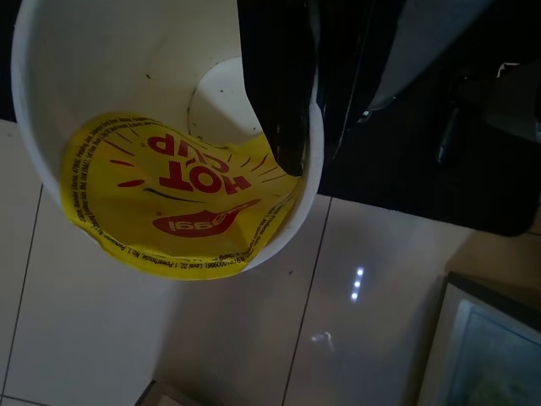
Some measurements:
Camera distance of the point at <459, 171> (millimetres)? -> 647 mm.
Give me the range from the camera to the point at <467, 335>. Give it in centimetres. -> 58.7 cm.
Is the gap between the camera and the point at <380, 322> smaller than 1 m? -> Yep.
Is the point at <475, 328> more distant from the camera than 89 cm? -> Nope.
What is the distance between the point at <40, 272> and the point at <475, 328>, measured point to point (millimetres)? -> 843 mm.
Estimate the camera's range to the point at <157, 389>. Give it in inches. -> 25.9 in.
